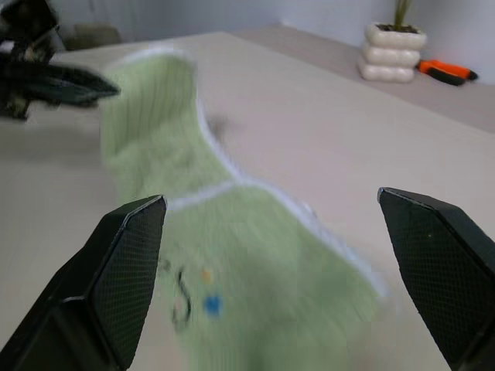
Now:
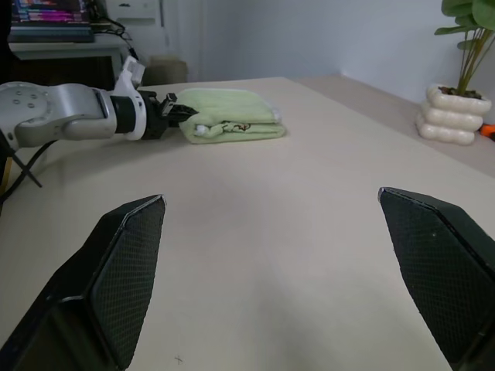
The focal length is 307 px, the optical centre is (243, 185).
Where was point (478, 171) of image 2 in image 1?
[418, 106]
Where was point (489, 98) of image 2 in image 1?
[424, 32]
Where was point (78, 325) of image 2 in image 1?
on the gripper
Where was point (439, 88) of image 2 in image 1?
[377, 26]
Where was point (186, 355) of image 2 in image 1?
hidden
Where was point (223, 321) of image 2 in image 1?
[169, 291]
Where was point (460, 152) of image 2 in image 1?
[401, 90]
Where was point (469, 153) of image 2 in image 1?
[410, 90]
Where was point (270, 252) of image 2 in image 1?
[216, 211]
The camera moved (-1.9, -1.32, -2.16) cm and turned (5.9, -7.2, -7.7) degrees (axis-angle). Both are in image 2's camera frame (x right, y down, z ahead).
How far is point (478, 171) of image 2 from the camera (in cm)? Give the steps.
In image 1: (418, 106)
Lens distortion: small
Without the rotation = (418, 106) rotated by (-5.9, 7.2, 7.7) degrees = (477, 162)
Disparity in y = 162 - 171 = -9 px, too small to triangulate
Depth by eye ~ 45.4 cm
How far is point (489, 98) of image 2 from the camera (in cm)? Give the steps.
In image 1: (424, 32)
Lens distortion: small
Without the rotation = (424, 32) rotated by (-5.9, 7.2, 7.7) degrees = (489, 87)
Disparity in y = 87 - 98 = -11 px
Pixels from centre = 87 - 185 = -98 px
Depth = (focal length * move down - pixels from centre * move ahead) / disparity = (307 * (-1.32) - (-98) * (-2.16)) / (-11) = (-405.24 - 211.68) / (-11) = -616.92 / (-11) = 56.1 cm
